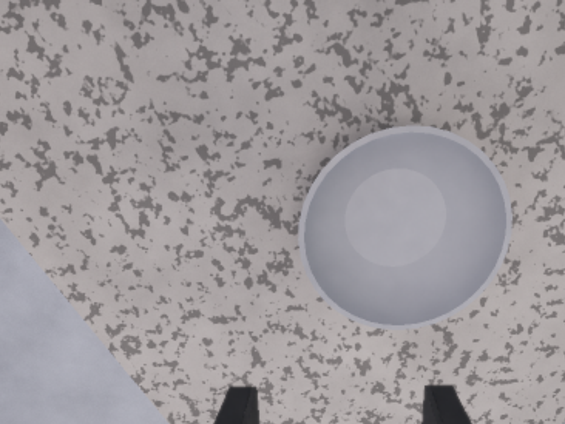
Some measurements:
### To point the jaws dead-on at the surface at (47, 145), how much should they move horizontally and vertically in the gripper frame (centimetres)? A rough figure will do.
Left by 15 cm, up by 4 cm.

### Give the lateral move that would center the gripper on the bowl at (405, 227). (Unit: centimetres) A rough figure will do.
Right by 4 cm.

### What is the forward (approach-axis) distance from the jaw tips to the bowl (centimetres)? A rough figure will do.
18 cm.

